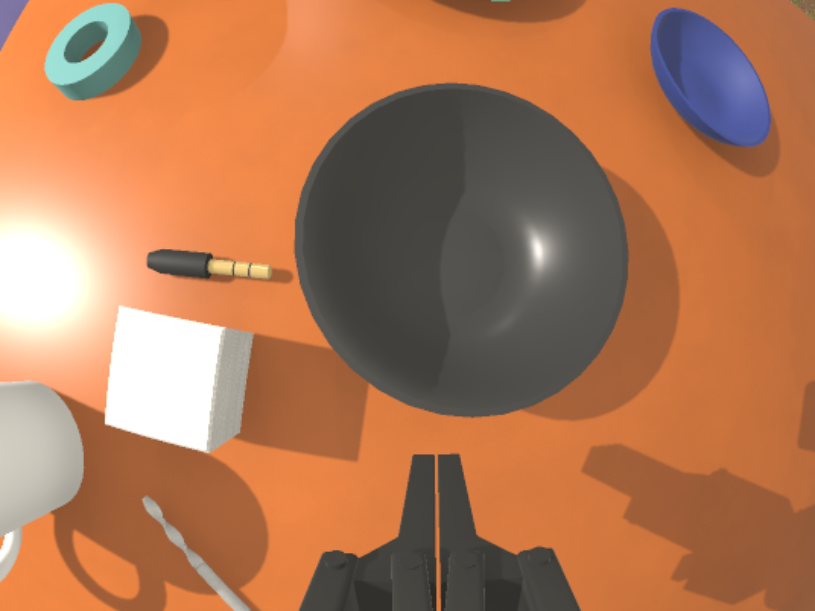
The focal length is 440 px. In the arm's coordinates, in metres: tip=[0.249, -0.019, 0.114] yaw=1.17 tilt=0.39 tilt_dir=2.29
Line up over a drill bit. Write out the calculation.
Drill bit: pixel (196, 561)
Spot straight below the gripper: (407, 430)
Gap right in the image ≈ -0.105 m
Gap up in the image ≈ -0.067 m
Image right, in the arm's axes = (cos(yaw), sin(yaw)) = (cos(1.17), sin(1.17)) = (0.390, 0.921)
Image up, in the arm's axes = (-sin(yaw), cos(yaw)) = (-0.921, 0.390)
Move = gap right × image right + gap up × image up = -0.105 × (0.390, 0.921) + (-0.067) × (-0.921, 0.390) = (0.021, -0.123) m
Goal = tip + move = (0.249, -0.019) + (0.021, -0.123) = (0.270, -0.142) m
Distance to move = √(0.021² + (-0.123)²) = 0.125 m
Lined up already (within 0.02 m)? 0.125 ≥ 0.02, so no
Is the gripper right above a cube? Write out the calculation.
Cube: pixel (177, 379)
Spot straight below the gripper: (407, 430)
Gap right in the image ≈ -0.088 m
Gap up in the image ≈ 0.026 m
Image right, in the arm's axes = (cos(yaw), sin(yaw)) = (cos(1.17), sin(1.17)) = (0.390, 0.921)
Image up, in the arm's axes = (-sin(yaw), cos(yaw)) = (-0.921, 0.390)
Move = gap right × image right + gap up × image up = -0.088 × (0.390, 0.921) + 0.026 × (-0.921, 0.390) = (-0.058, -0.071) m
Goal = tip + move = (0.249, -0.019) + (-0.058, -0.071) = (0.191, -0.090) m
Distance to move = √((-0.058)² + (-0.071)²) = 0.092 m
Lined up (within 0.02 m)? 0.092 ≥ 0.02, so no
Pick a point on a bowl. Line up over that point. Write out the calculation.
Bowl: pixel (461, 250)
Spot straight below the gripper: (407, 430)
Gap right in the image ≈ 0.026 m
Gap up in the image ≈ 0.083 m
Image right, in the arm's axes = (cos(yaw), sin(yaw)) = (cos(1.17), sin(1.17)) = (0.390, 0.921)
Image up, in the arm's axes = (-sin(yaw), cos(yaw)) = (-0.921, 0.390)
Move = gap right × image right + gap up × image up = 0.026 × (0.390, 0.921) + 0.083 × (-0.921, 0.390) = (-0.066, 0.056) m
Goal = tip + move = (0.249, -0.019) + (-0.066, 0.056) = (0.183, 0.037) m
Distance to move = √((-0.066)² + 0.056²) = 0.087 m
Lined up already (within 0.02 m)? 0.087 ≥ 0.02, so no
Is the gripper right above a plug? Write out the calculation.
Plug: pixel (202, 265)
Spot straight below the gripper: (407, 430)
Gap right in the image ≈ -0.092 m
Gap up in the image ≈ 0.074 m
Image right, in the arm's axes = (cos(yaw), sin(yaw)) = (cos(1.17), sin(1.17)) = (0.390, 0.921)
Image up, in the arm's axes = (-sin(yaw), cos(yaw)) = (-0.921, 0.390)
Move = gap right × image right + gap up × image up = -0.092 × (0.390, 0.921) + 0.074 × (-0.921, 0.390) = (-0.104, -0.056) m
Goal = tip + move = (0.249, -0.019) + (-0.104, -0.056) = (0.145, -0.075) m
Distance to move = √((-0.104)² + (-0.056)²) = 0.118 m
Lined up (within 0.02 m)? 0.118 ≥ 0.02, so no
